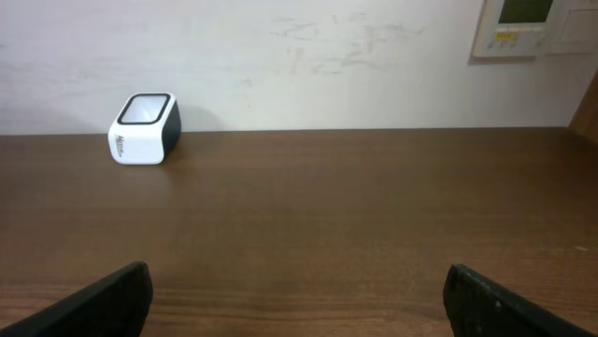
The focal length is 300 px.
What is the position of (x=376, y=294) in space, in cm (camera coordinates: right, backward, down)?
(7.5, -28.4, 11.9)

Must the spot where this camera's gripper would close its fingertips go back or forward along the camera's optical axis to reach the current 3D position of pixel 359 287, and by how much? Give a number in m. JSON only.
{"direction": "forward", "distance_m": 0.196}

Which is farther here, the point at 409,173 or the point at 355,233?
the point at 409,173

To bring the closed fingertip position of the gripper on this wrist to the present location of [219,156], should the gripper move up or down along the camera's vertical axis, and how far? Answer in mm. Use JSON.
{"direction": "up", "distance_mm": 53}

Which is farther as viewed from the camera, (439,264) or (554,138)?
(554,138)

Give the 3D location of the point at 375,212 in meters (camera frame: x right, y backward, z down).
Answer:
(0.102, -0.391, 0.058)

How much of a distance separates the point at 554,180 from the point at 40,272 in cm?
67.9

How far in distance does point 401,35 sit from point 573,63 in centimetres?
34.2

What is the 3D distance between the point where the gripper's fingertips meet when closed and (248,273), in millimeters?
230

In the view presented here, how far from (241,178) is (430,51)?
41.6cm

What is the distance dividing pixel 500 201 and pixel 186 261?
0.408 metres

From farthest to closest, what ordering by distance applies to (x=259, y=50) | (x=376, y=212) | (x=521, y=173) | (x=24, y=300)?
(x=259, y=50) → (x=521, y=173) → (x=376, y=212) → (x=24, y=300)

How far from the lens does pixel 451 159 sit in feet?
1.685

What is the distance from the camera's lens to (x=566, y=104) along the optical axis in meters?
0.613

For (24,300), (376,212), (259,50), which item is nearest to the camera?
(24,300)

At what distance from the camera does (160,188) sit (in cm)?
44.7

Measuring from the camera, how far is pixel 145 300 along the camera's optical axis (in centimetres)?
9.1

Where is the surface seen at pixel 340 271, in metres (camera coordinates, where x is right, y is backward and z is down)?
(0.045, -0.308, 0.106)

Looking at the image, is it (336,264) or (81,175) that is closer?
(336,264)

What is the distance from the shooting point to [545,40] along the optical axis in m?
0.551

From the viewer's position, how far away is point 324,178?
0.464m

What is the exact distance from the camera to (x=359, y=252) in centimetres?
33.1

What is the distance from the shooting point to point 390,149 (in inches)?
21.55

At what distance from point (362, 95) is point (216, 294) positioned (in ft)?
1.500

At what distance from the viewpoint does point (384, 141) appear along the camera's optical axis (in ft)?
1.887

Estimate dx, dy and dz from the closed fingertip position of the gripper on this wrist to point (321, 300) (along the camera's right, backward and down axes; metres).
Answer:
(0.024, -0.184, 0.088)

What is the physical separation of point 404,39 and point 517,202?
0.330 metres
